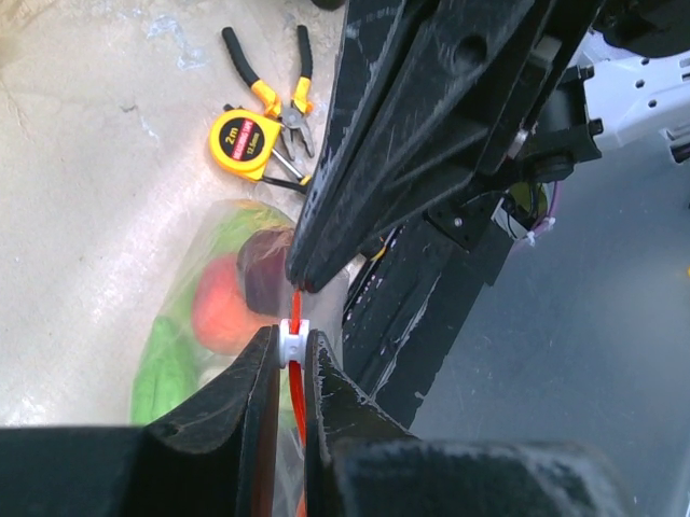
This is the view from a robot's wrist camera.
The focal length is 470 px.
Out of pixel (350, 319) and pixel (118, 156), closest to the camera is pixel (118, 156).
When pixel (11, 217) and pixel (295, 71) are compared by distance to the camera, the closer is pixel (11, 217).
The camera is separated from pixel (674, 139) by 27.0 in.
